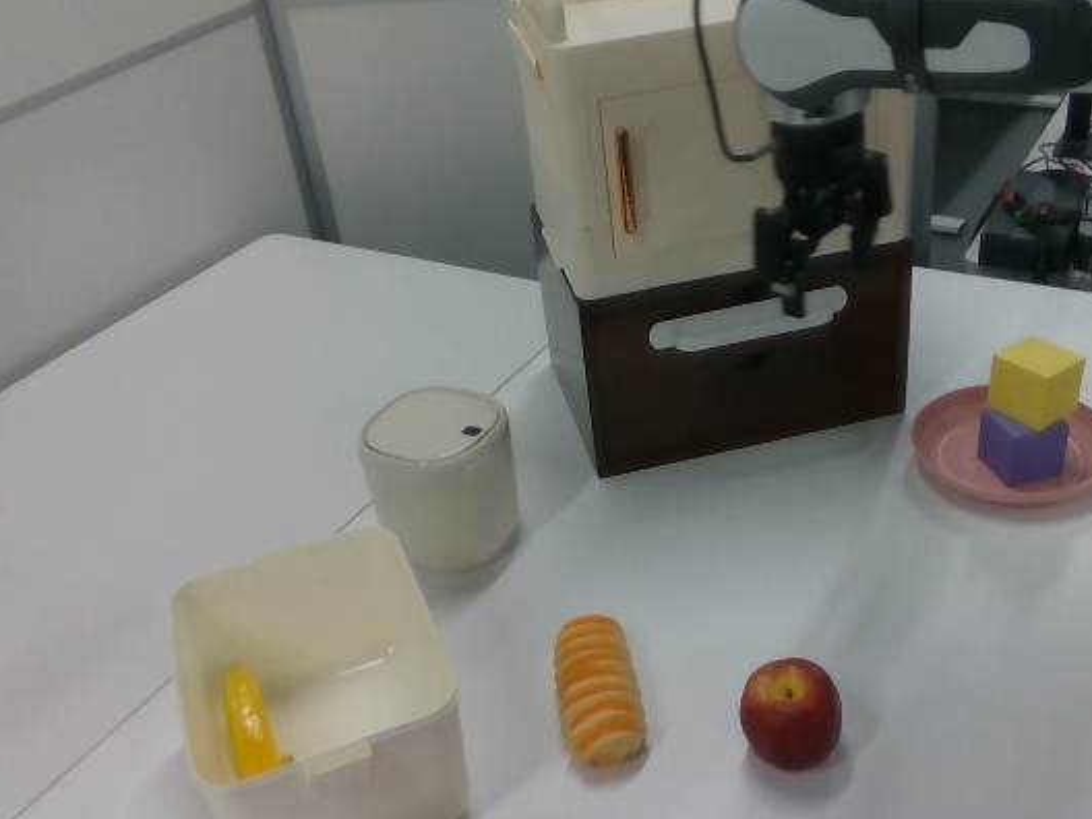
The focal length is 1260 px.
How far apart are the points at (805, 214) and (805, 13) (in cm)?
24.3
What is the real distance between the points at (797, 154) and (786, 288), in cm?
11.6
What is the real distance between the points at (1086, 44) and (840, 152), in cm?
30.4
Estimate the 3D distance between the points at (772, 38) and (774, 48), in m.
0.007
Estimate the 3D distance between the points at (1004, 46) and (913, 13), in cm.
6.0
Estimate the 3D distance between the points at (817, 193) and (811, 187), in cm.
1.1
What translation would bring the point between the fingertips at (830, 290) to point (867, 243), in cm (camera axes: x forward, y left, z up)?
0.2, -3.2, 4.1
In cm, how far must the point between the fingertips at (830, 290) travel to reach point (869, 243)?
5.3
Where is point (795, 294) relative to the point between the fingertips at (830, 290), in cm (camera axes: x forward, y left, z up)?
-4.2, 3.6, -0.7
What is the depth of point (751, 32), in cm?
82.6
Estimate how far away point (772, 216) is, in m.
0.997
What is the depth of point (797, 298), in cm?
104.9
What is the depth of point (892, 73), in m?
0.777
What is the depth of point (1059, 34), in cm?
69.6
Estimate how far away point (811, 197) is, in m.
1.014
